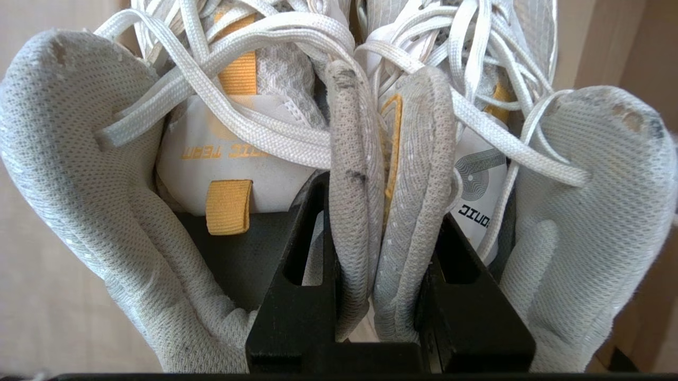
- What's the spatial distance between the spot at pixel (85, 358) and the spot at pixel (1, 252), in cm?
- 17.5 cm
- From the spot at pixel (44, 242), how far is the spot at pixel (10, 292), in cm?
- 9.9 cm
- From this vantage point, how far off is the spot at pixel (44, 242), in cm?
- 42.1 cm
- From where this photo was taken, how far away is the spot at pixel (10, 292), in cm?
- 44.6 cm
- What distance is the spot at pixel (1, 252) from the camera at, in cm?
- 43.7 cm
